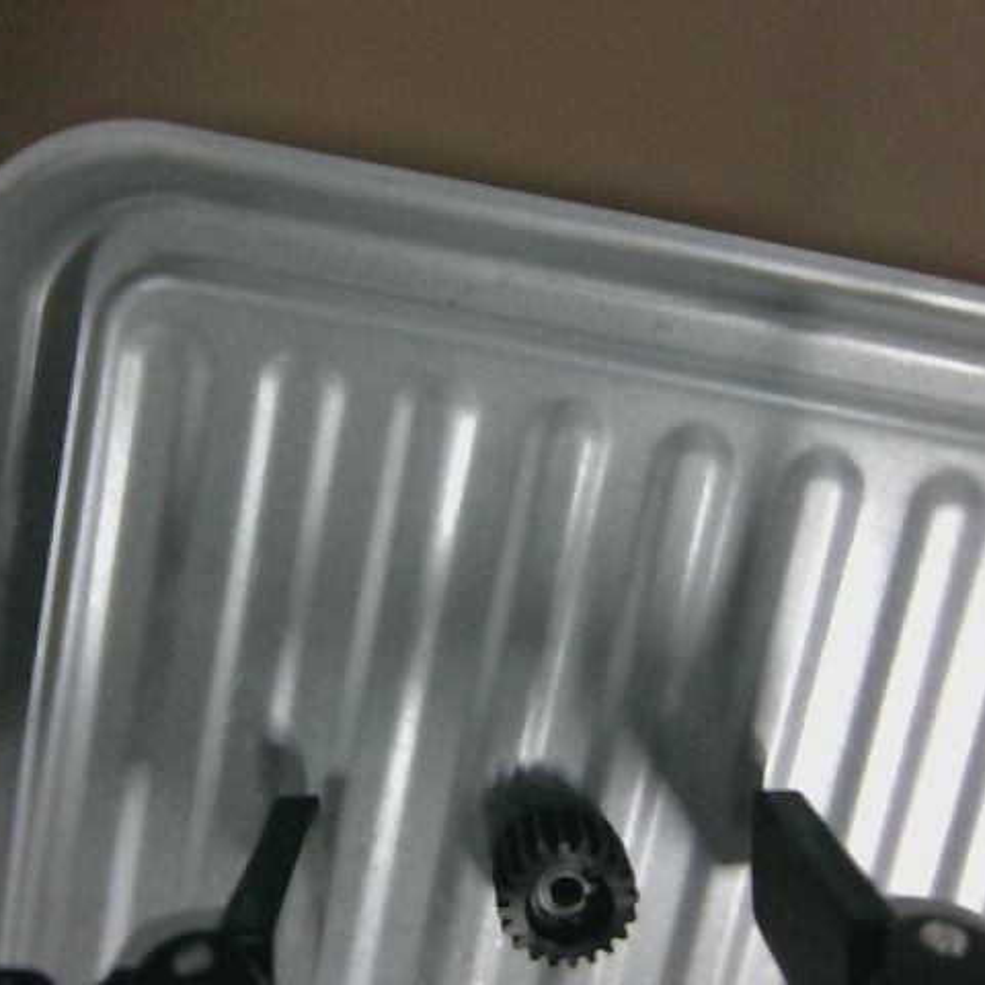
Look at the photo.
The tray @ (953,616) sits 15.2 cm from the camera.
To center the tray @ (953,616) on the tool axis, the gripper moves 6.6 cm to the right and 3.8 cm up.
